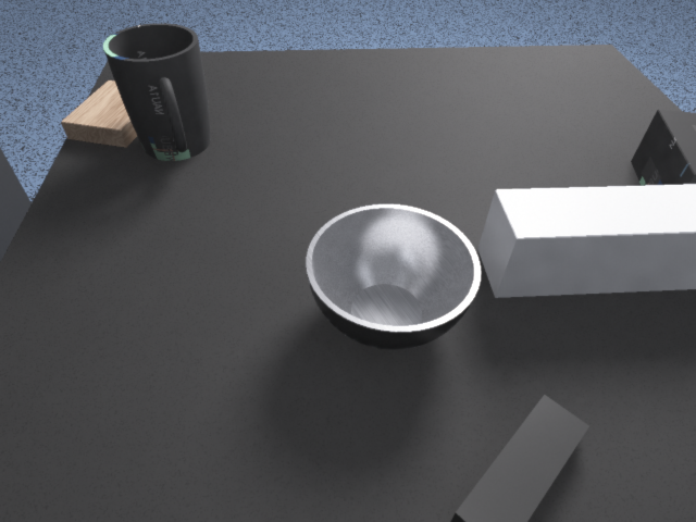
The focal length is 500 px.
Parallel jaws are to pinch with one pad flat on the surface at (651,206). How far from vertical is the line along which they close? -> 0°
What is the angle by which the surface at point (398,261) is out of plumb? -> 39°
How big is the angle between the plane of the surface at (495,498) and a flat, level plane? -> 0°
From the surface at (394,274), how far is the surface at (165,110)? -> 257 millimeters
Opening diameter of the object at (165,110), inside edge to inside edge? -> 73 millimeters
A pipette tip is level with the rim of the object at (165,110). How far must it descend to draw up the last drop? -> 102 millimeters
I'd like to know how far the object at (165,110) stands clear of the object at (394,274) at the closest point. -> 179 millimeters
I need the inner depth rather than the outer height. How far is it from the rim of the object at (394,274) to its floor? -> 54 millimeters
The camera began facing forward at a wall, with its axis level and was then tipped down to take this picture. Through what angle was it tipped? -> 46°
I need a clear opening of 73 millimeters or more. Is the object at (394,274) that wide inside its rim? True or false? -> true
